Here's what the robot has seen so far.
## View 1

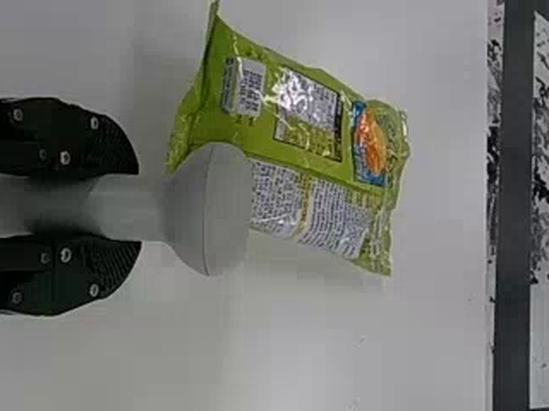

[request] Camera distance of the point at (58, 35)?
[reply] Around 24.6 centimetres.
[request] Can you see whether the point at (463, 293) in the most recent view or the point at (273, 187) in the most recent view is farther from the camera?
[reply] The point at (463, 293) in the most recent view.
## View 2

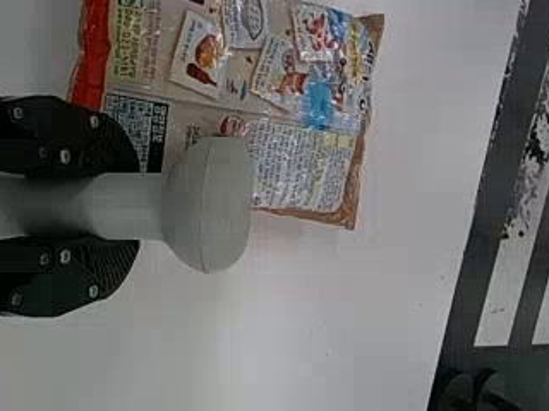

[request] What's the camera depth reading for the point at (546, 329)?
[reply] Around 262.6 centimetres.
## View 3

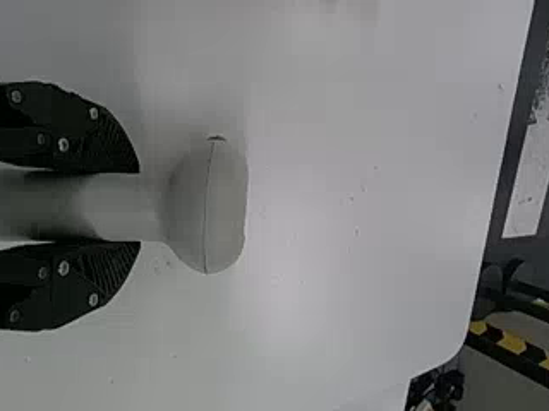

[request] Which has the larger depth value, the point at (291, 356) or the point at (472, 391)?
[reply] The point at (472, 391).
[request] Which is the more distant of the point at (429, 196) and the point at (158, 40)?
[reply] The point at (429, 196).
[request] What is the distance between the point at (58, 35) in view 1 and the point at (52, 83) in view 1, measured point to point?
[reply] Around 3.5 centimetres.
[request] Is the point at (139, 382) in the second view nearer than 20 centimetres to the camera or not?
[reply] Nope.
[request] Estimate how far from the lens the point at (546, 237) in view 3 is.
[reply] Around 240.4 centimetres.
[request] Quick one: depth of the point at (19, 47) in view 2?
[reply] Around 20.0 centimetres.
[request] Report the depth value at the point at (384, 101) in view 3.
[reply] Around 30.9 centimetres.
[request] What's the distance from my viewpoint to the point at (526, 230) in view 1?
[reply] Around 204.1 centimetres.
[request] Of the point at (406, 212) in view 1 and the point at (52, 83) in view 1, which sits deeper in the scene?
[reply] The point at (406, 212) in view 1.
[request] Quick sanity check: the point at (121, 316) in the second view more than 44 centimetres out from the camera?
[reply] Nope.
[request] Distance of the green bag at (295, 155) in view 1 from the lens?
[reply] Around 27.4 centimetres.
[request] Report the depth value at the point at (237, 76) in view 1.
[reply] Around 25.8 centimetres.
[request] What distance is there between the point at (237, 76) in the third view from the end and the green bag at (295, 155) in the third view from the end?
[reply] Around 6.9 centimetres.
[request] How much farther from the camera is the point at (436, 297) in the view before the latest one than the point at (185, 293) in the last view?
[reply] 22.0 centimetres.
